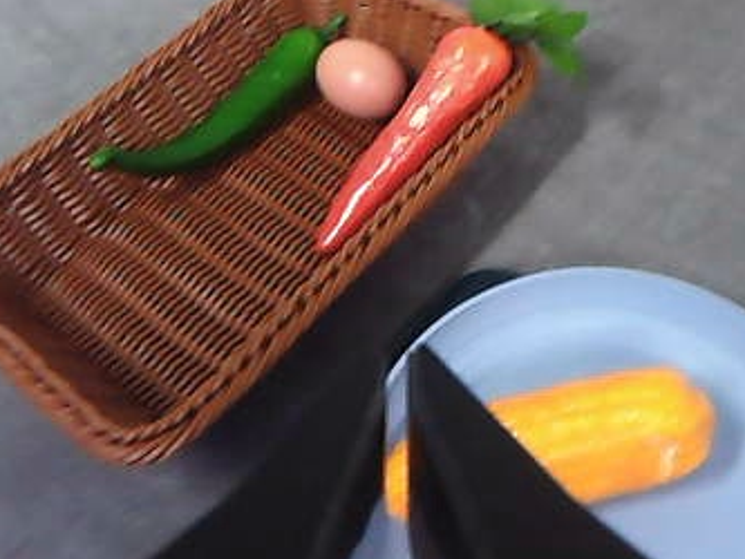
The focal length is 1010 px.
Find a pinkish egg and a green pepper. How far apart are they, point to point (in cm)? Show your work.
Pinkish egg: at (361, 79), depth ≈ 55.0 cm
Green pepper: at (280, 74), depth ≈ 57.7 cm
Difference in the image plane ≈ 4.7 cm
Depth difference = 57.7 − 55.0 = 2.7 cm
Straight-line distance = √(difference in the image plane² + depth difference²) = √(4.7² + 2.7²) = 5.4 cm
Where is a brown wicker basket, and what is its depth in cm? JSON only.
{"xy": [133, 298], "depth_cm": 51.6}
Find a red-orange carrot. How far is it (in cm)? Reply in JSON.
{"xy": [470, 59], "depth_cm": 50.1}
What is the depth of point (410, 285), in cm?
51.2
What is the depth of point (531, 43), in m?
0.53
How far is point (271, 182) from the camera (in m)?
0.56
